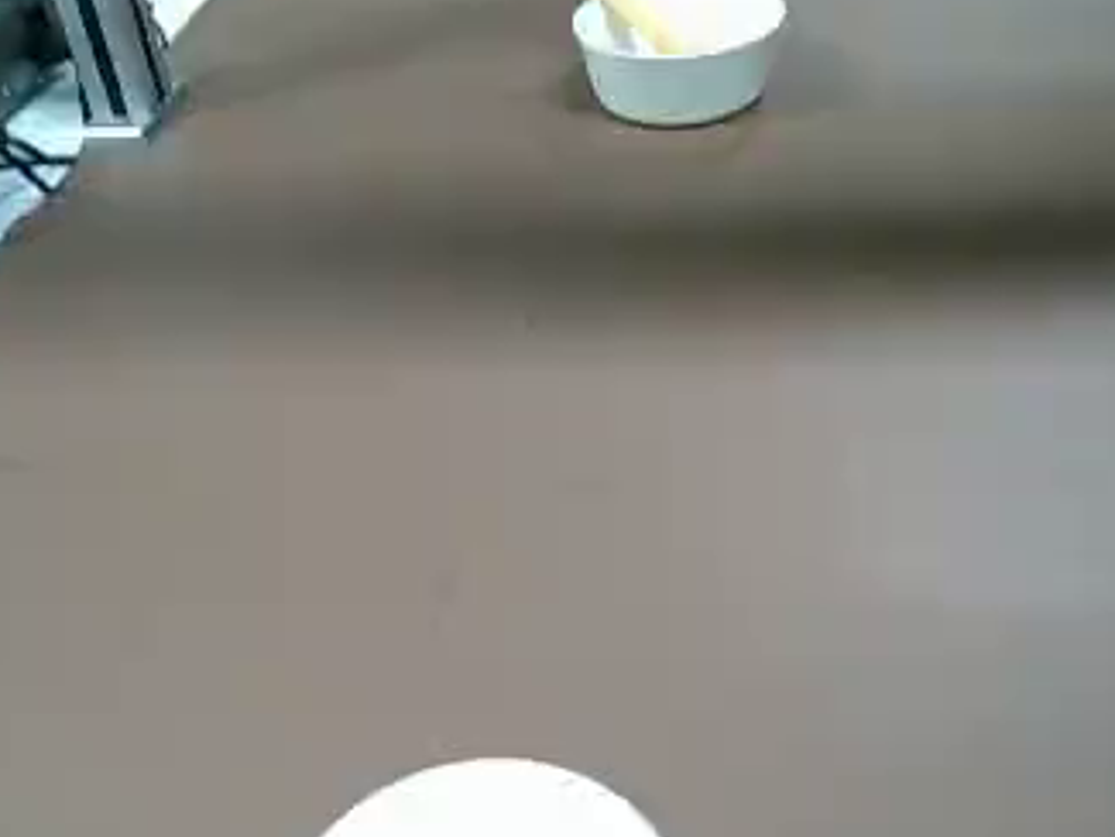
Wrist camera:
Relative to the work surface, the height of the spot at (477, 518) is 0.0 cm.
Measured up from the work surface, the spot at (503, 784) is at 17.9 cm.
